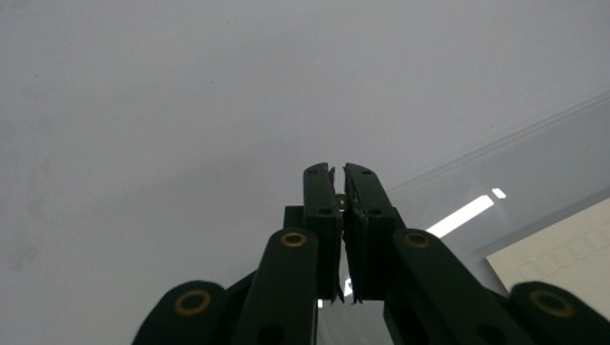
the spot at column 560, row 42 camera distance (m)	0.209
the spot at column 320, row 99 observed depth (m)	0.181
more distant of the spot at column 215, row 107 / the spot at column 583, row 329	spot at column 215, row 107
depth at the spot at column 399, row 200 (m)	0.159
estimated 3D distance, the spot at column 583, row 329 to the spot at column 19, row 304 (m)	0.189
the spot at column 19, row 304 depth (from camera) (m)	0.133
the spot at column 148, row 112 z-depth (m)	0.172
